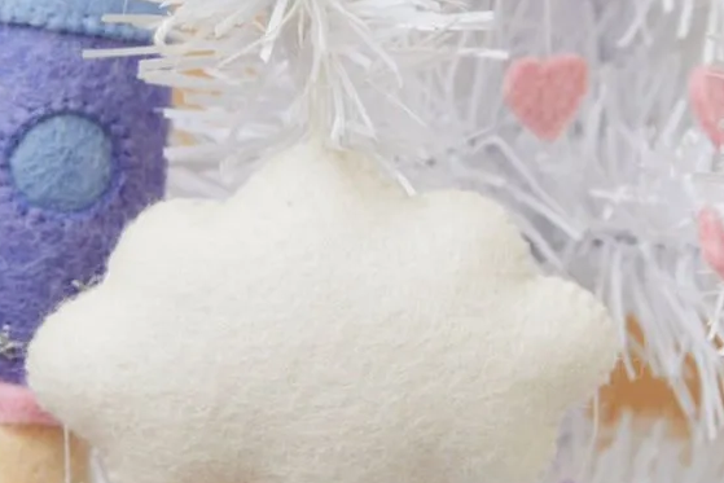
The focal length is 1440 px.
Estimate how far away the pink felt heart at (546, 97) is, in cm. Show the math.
Edges: (547, 56), (547, 140)
True span ≈ 2.9 cm
Span in the image = 140 - 56 = 84 px
Distance from the camera = focal length × true span / span in the image = 1440 × 2.9 / 84 = 49.7 cm
